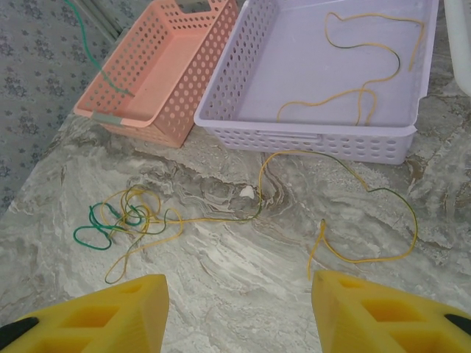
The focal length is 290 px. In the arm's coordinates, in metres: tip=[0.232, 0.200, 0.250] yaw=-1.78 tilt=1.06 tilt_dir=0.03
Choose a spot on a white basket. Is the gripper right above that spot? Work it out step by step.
White basket: pixel (457, 16)
Spot straight below the gripper: (336, 331)
Error right in the image ≈ 0.169 m
Error up in the image ≈ 0.239 m
Image right, in the arm's axes = (cos(yaw), sin(yaw)) = (cos(-1.78), sin(-1.78)) = (-0.208, -0.978)
Image up, in the arm's axes = (-sin(yaw), cos(yaw)) = (0.978, -0.208)
Move = error right × image right + error up × image up = 0.169 × (-0.208, -0.978) + 0.239 × (0.978, -0.208) = (0.199, -0.215) m
New position = tip + move = (0.232, 0.200) + (0.199, -0.215) = (0.431, -0.015) m
Distance to move = √(0.199² + (-0.215)²) = 0.293 m
Lined up (within 0.02 m)? 0.293 ≥ 0.02, so no
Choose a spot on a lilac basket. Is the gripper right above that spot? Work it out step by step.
Lilac basket: pixel (278, 60)
Spot straight below the gripper: (336, 331)
Error right in the image ≈ -0.011 m
Error up in the image ≈ 0.395 m
Image right, in the arm's axes = (cos(yaw), sin(yaw)) = (cos(-1.78), sin(-1.78)) = (-0.208, -0.978)
Image up, in the arm's axes = (-sin(yaw), cos(yaw)) = (0.978, -0.208)
Move = error right × image right + error up × image up = -0.011 × (-0.208, -0.978) + 0.395 × (0.978, -0.208) = (0.389, -0.071) m
New position = tip + move = (0.232, 0.200) + (0.389, -0.071) = (0.621, 0.129) m
Distance to move = √(0.389² + (-0.071)²) = 0.395 m
Lined up (within 0.02 m)? 0.395 ≥ 0.02, so no
